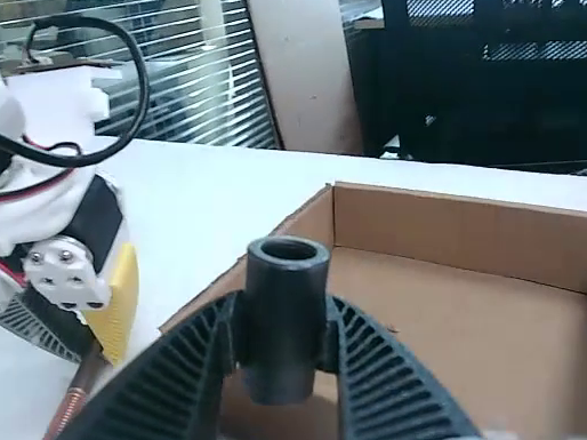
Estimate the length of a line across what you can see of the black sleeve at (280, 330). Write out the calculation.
Actual size ≈ 3.9 cm
Opposite edges: (276, 404), (287, 235)
Size in the image = √((287 − 276)² + (404 − 235)²) = 169 px
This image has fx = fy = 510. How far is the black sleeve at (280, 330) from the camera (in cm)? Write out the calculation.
Depth = focal length × actual size / size in the image = 510 × 3.9 / 169 = 11.8 cm
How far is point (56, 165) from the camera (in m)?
0.151
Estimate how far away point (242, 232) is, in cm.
37.2
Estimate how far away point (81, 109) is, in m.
0.194
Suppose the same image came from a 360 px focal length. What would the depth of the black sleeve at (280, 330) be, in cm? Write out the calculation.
Depth = focal length × actual size / size in the image = 360 × 3.9 / 169 = 8.3 cm
